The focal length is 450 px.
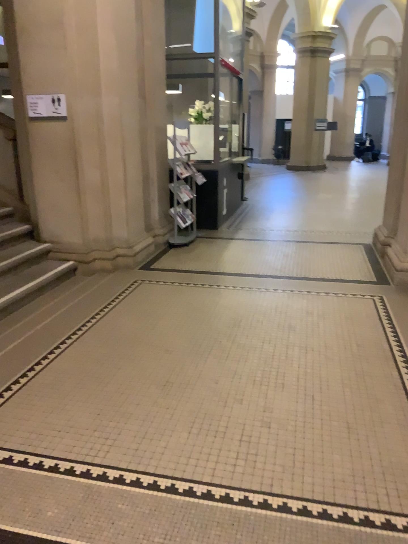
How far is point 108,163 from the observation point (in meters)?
4.83

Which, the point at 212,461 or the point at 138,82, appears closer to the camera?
the point at 212,461

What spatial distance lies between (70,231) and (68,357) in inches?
82.9

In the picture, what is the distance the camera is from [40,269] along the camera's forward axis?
4.46m

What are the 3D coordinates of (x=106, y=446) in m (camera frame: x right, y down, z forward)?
(-0.47, 0.88, 2.20)

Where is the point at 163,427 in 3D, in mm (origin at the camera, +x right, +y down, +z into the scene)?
(-205, 836, 2340)

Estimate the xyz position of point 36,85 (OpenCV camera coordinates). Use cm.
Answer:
(-166, -180, 447)

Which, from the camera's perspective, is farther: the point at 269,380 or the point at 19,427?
the point at 269,380

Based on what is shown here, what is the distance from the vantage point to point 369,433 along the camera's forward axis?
2285 millimetres

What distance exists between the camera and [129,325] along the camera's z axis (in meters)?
3.59

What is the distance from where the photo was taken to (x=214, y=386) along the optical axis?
8.91 ft

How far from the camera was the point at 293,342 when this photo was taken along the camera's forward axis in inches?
130

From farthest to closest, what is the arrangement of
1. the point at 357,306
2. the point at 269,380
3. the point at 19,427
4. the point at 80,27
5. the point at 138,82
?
the point at 138,82 → the point at 80,27 → the point at 357,306 → the point at 269,380 → the point at 19,427

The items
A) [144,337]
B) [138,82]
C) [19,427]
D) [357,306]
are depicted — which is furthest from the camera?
[138,82]

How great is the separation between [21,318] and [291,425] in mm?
2432

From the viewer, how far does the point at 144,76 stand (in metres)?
4.95

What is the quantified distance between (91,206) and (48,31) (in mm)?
1706

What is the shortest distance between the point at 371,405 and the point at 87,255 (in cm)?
339

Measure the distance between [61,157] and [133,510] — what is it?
147 inches

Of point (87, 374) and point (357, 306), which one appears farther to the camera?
point (357, 306)

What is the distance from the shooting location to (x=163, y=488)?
6.35ft

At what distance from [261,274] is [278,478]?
2966mm

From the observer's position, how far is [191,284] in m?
4.55
